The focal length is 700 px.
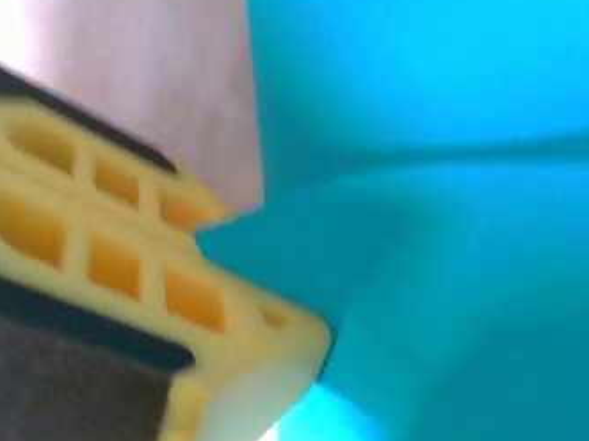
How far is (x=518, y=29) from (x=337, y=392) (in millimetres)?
58

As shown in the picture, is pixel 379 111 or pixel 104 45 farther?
pixel 104 45

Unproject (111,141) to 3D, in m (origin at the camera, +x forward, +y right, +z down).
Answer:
(0.108, -0.029, -0.012)

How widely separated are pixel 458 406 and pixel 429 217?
26 mm

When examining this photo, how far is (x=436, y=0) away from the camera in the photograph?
0.312 feet

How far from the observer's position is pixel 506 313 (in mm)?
89

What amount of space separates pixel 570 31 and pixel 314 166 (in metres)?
0.039

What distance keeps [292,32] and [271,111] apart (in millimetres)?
12

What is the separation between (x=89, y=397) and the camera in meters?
0.074

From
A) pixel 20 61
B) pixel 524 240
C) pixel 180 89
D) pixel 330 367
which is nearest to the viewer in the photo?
pixel 524 240

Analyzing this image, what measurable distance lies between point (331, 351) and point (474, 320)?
0.026 metres

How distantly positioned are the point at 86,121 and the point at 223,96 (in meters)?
0.027

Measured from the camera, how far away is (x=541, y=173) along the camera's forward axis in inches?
3.41

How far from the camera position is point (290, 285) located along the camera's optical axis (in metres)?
0.104

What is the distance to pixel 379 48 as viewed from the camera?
0.101 meters

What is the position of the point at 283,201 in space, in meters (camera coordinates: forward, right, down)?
(0.099, -0.002, -0.003)

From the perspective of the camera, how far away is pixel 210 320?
95 millimetres

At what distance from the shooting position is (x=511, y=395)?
0.293ft

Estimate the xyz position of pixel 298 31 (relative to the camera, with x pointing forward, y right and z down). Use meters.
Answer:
(0.109, 0.000, -0.029)

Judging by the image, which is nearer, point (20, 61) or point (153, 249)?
point (153, 249)

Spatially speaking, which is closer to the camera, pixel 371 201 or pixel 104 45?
pixel 371 201

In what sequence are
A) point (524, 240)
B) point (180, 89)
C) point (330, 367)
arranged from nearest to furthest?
point (524, 240) → point (330, 367) → point (180, 89)

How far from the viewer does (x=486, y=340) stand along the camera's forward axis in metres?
0.091
